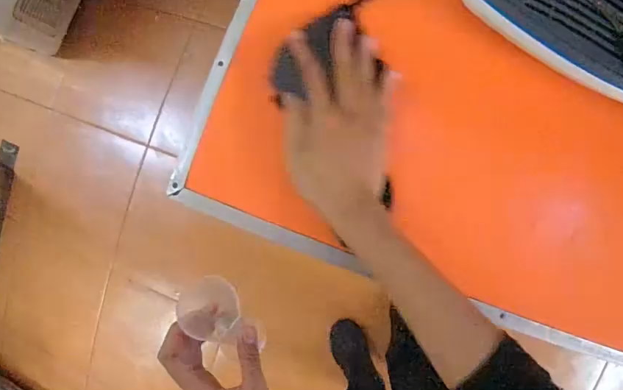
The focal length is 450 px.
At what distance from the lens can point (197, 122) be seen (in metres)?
0.43

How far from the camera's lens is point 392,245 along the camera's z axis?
370 mm

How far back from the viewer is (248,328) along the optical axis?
0.39 meters

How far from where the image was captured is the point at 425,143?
0.41 meters

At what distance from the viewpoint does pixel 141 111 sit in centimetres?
126.9

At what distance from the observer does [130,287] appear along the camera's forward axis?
4.216ft

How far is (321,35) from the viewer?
1.339ft

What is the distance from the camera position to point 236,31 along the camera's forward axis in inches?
16.76

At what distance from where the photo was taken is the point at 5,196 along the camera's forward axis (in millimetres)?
1285
